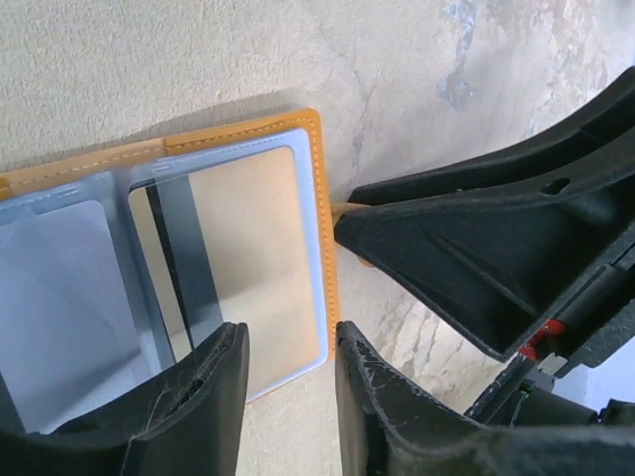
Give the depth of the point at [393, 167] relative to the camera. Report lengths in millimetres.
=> 237 millimetres
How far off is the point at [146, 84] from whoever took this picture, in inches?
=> 5.5 inches
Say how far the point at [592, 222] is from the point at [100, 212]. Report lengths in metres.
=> 0.145 metres
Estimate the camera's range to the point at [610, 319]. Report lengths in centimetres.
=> 15.8 centimetres
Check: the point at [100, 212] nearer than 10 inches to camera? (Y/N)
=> Y
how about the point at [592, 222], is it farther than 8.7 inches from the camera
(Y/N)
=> N
